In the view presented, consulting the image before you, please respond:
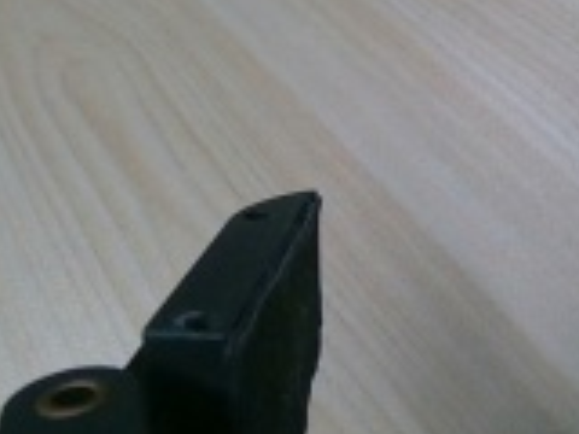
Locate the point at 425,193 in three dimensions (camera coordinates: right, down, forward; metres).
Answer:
(0.028, -0.005, 0.157)

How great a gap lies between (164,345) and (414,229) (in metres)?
0.090

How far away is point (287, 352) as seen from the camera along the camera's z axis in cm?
8.7

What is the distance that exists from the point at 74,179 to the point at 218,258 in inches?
4.56

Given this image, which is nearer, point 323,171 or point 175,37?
point 323,171

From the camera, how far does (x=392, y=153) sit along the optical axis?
0.165 meters

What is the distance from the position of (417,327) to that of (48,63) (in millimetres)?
125

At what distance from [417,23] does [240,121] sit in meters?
0.046

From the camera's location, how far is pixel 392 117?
0.554 feet

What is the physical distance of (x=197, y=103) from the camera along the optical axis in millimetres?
191

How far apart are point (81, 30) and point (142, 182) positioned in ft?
0.185

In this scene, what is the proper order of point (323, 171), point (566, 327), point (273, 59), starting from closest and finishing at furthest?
point (566, 327) → point (323, 171) → point (273, 59)

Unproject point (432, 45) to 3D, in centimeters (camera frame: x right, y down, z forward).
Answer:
(3.2, -3.9, 17.4)

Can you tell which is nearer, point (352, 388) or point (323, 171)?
point (352, 388)

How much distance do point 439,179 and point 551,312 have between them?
0.037 meters

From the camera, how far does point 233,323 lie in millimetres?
73

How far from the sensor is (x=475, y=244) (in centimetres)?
14.8

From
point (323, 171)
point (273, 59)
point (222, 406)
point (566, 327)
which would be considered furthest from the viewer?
point (273, 59)

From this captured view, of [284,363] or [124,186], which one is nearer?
[284,363]

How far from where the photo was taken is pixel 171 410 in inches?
2.86

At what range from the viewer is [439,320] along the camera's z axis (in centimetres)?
14.4

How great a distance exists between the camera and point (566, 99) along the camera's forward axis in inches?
6.11

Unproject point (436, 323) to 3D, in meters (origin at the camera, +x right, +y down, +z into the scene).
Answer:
(0.027, 0.020, 0.144)
